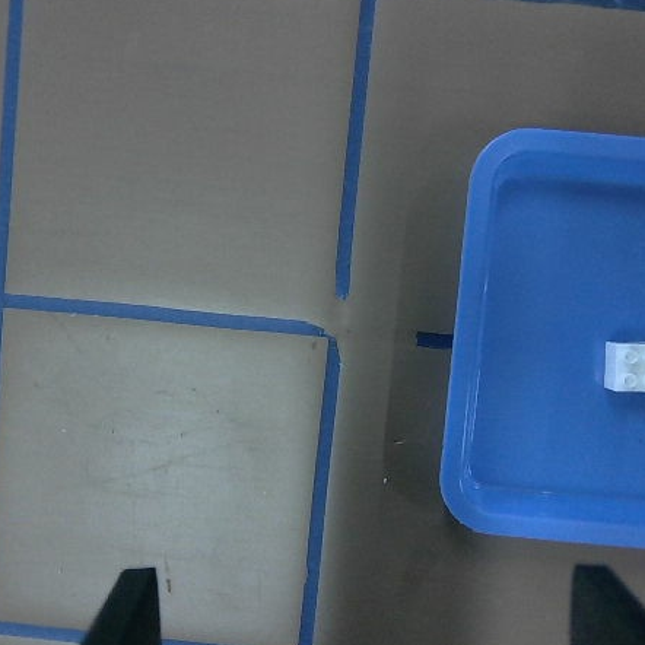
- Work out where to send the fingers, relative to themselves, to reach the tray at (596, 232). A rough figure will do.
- Right 179 mm; up 92 mm; forward 313 mm
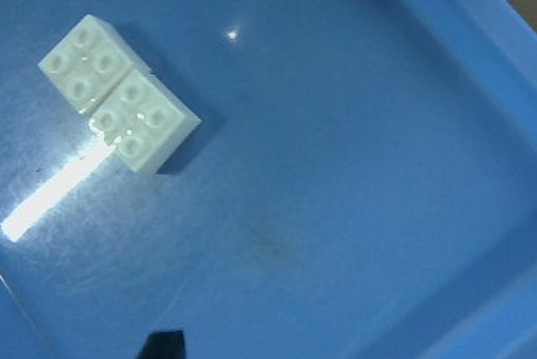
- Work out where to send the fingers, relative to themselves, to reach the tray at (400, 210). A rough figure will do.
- Right 15 mm; up 1 mm; forward 122 mm
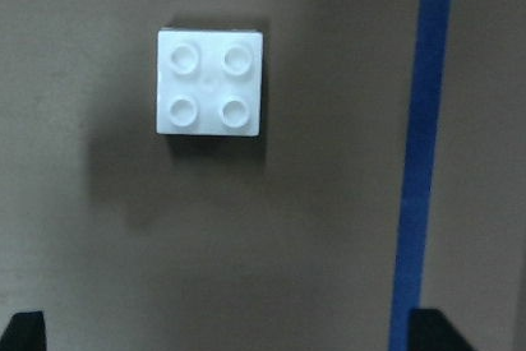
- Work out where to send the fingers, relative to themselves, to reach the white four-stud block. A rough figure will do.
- Left 4 mm; up 66 mm; forward 23 mm
